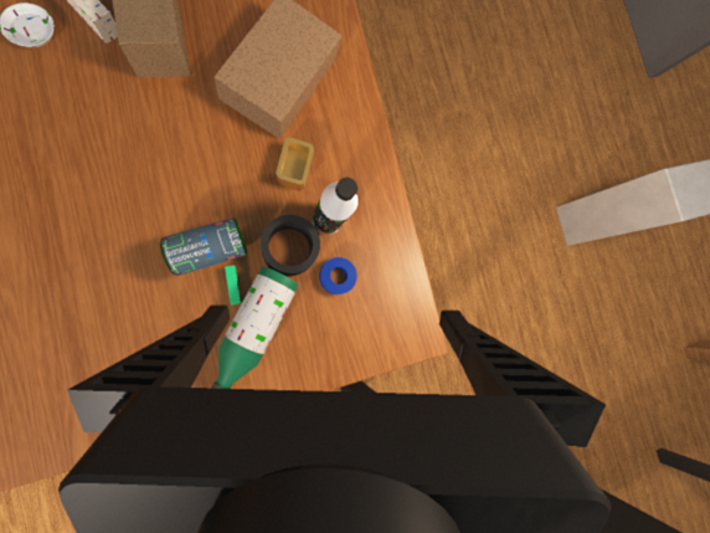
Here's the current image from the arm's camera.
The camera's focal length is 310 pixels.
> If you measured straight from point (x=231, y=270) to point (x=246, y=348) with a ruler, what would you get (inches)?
5.5
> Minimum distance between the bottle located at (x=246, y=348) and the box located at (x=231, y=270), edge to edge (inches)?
0.3
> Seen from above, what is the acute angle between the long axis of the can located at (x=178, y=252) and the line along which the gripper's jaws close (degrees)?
21
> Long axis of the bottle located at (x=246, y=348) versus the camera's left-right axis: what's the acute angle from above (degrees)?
64
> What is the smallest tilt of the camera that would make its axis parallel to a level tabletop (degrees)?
73
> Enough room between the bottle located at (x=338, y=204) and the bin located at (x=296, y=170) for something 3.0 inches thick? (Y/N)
N
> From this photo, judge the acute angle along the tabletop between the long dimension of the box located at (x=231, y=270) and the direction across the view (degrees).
79
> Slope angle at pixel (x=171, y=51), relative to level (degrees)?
90
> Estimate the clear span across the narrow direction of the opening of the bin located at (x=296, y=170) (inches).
1.6
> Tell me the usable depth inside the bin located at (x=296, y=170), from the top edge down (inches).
0.9
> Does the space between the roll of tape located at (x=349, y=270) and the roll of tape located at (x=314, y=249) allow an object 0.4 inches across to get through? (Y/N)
Y
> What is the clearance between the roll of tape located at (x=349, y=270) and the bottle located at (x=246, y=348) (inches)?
1.8
